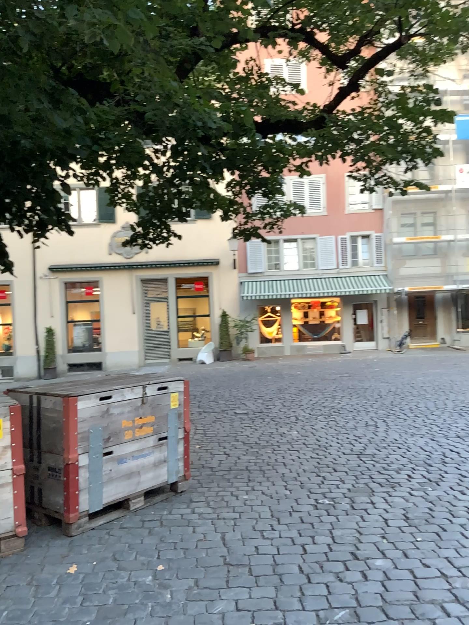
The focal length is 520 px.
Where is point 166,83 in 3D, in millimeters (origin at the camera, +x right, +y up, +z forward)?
(-583, 1928, 4516)

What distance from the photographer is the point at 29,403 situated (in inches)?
146

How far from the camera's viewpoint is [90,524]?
363 centimetres

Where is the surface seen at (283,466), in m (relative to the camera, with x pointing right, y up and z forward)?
(0.47, -1.52, 4.94)

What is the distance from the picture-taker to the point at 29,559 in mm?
3174

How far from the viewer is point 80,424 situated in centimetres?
364

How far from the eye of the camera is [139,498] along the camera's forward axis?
13.4 ft

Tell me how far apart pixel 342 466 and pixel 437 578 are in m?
2.06

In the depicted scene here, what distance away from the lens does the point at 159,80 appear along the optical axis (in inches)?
177

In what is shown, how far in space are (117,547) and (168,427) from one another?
1.15 meters

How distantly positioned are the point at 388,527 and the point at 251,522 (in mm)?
925

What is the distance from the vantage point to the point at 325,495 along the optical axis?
414 centimetres

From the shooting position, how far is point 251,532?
348 cm

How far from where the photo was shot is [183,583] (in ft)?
9.37

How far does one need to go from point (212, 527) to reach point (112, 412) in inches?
42.5

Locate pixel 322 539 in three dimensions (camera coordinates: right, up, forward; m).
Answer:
(0.57, -1.50, 3.34)
